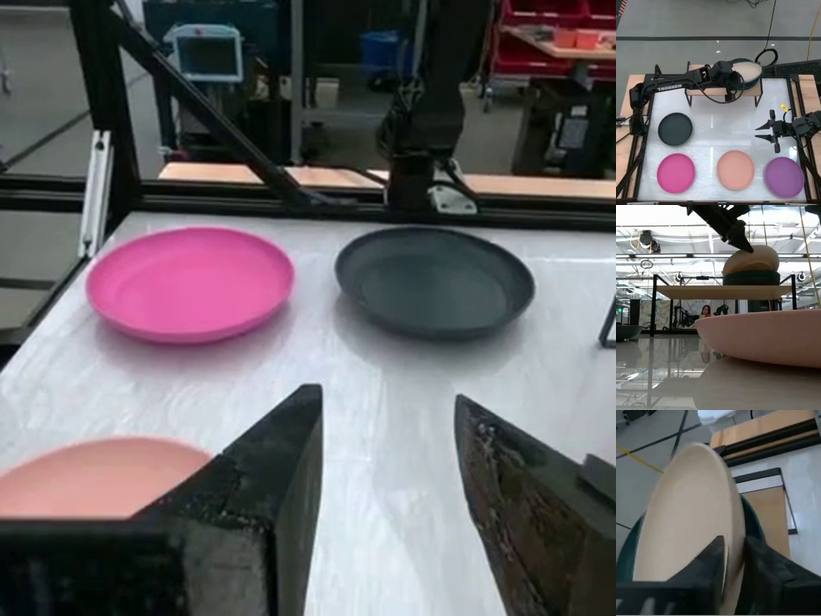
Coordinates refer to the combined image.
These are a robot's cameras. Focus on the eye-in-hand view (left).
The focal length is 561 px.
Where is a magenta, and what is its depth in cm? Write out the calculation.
Location: (190, 279)
Opposite edges: (86, 285), (292, 285)
Size in pixels = 292 − 86 = 206 px
True size ≈ 18.3 cm
Distance = focal length × true size ÷ size in pixels = 561 × 18.3 ÷ 206 = 49.8 cm
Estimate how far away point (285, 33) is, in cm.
229.9
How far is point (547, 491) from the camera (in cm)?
6.7
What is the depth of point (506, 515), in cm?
8.0
